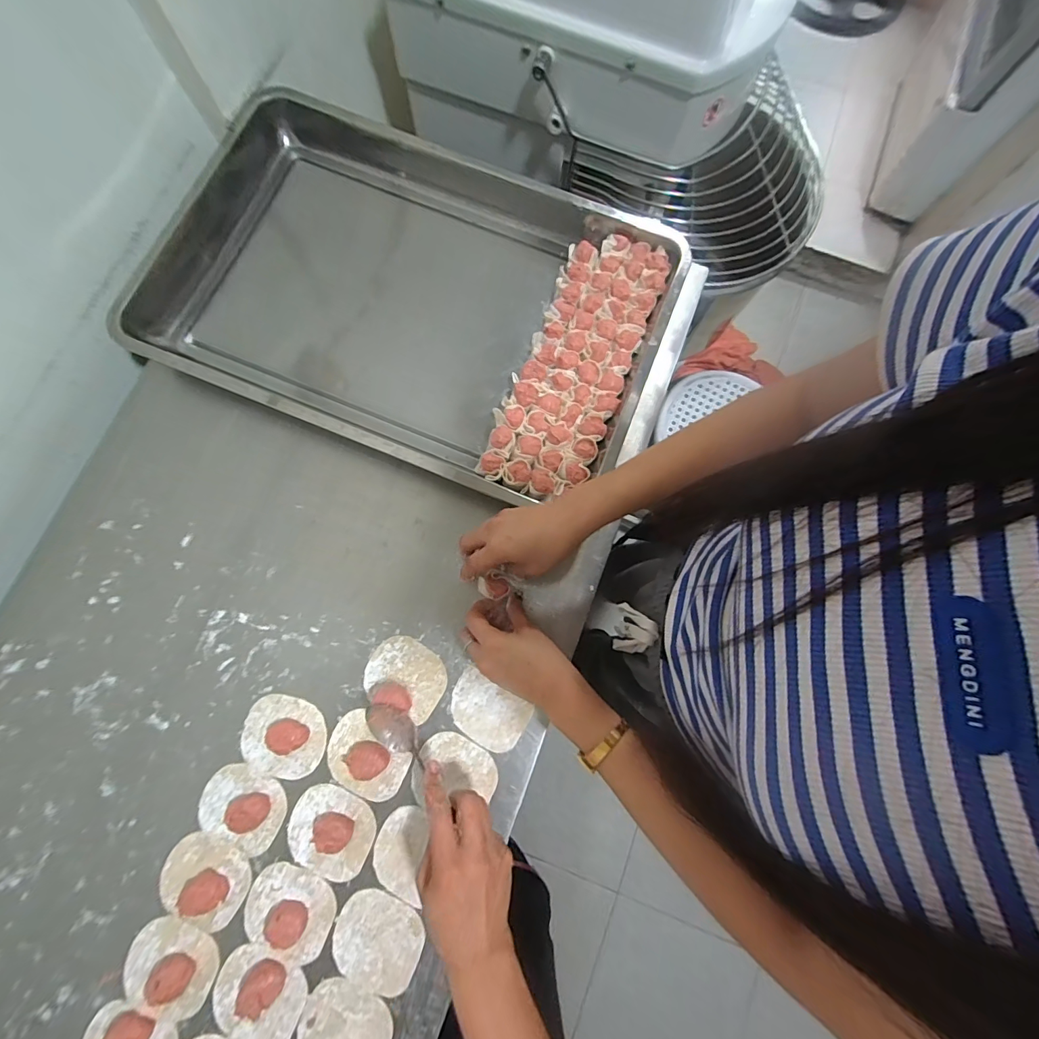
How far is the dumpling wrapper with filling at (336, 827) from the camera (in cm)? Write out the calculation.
Edge pixels: (291, 811), (369, 854)
Real size ≈ 8.9 cm
Size in pixels = √((369 - 291)² + (854 - 811)²) = 89 px
Focal length ≈ 440 px
Depth = focal length × real size / size in pixels = 440 × 8.9 / 89 = 44.0 cm
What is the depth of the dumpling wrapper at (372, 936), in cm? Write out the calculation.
Edge pixels: (396, 898), (354, 983)
Real size ≈ 9.3 cm
Size in pixels = √((396 - 354)² + (983 - 898)²) = 95 px
Depth = focal length × real size / size in pixels = 440 × 9.3 / 95 = 43.1 cm
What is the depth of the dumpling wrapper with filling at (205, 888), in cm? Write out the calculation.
Edge pixels: (226, 837), (185, 920)
Real size ≈ 9.2 cm
Size in pixels = √((226 - 185)² + (920 - 837)²) = 93 px
Depth = focal length × real size / size in pixels = 440 × 9.2 / 93 = 43.5 cm
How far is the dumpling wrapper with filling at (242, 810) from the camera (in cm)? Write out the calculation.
Edge pixels: (203, 788), (279, 832)
Real size ≈ 8.9 cm
Size in pixels = √((279 - 203)² + (832 - 788)²) = 88 px
Depth = focal length × real size / size in pixels = 440 × 8.9 / 88 = 44.5 cm
